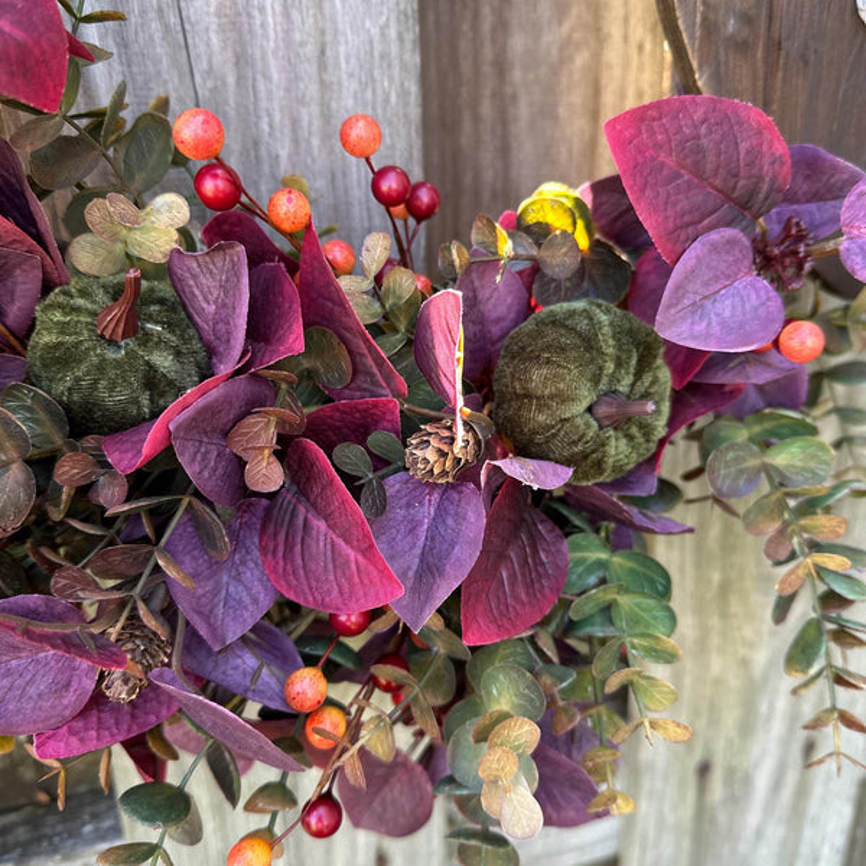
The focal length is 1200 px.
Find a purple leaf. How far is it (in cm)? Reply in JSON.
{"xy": [699, 166], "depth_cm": 35.1}
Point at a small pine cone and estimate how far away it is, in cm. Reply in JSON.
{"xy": [140, 658], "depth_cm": 34.4}
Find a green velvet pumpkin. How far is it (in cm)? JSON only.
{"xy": [575, 383], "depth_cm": 35.1}
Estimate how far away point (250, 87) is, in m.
0.426
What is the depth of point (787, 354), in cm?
38.6
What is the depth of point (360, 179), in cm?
44.9
